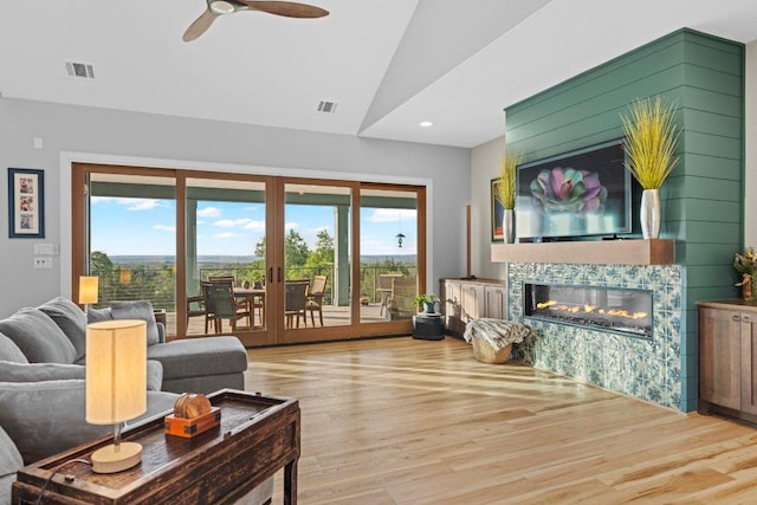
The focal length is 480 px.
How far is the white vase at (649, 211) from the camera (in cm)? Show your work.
Edges: (650, 189), (650, 239)
Physical span ≈ 37.5 cm
Apparent span = 239 − 189 = 50 px
Depth = focal length × physical span ÷ apparent span = 480 × 37.5 ÷ 50 = 360.0 cm
